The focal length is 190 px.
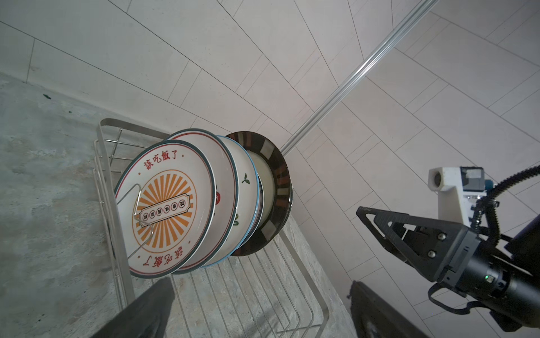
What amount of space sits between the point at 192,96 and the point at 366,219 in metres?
0.526

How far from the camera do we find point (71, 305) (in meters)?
0.217

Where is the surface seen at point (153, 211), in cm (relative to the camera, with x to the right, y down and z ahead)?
(-15.5, 4.3, 27.5)

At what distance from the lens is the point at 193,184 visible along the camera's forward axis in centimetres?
26.7

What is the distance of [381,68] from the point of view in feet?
2.418

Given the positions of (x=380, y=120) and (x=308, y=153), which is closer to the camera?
(x=380, y=120)

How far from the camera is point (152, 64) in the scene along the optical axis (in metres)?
0.442

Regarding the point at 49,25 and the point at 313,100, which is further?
the point at 313,100

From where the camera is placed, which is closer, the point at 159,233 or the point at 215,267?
the point at 159,233

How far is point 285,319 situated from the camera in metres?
0.424

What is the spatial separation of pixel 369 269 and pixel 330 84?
2.228 ft

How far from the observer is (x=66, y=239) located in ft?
0.820

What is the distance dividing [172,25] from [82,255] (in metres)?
0.439

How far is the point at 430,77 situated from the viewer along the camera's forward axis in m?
0.646

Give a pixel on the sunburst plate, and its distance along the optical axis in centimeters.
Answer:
(166, 210), 26.8 centimeters

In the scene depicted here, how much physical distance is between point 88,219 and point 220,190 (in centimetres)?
20.6

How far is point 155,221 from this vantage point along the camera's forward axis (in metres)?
0.269

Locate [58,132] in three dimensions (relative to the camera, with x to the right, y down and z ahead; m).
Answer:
(-0.357, -0.080, 0.331)
